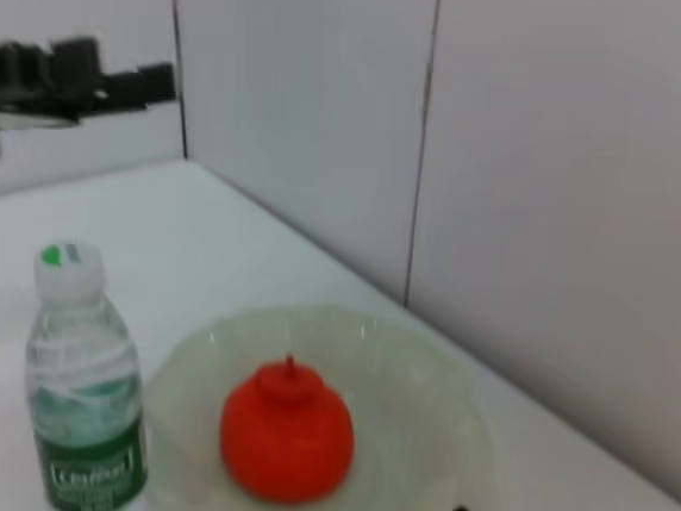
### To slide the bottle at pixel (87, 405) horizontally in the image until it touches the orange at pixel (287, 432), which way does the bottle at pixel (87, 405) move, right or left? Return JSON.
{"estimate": "right"}

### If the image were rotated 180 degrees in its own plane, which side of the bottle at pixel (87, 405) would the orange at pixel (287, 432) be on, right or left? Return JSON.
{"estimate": "left"}

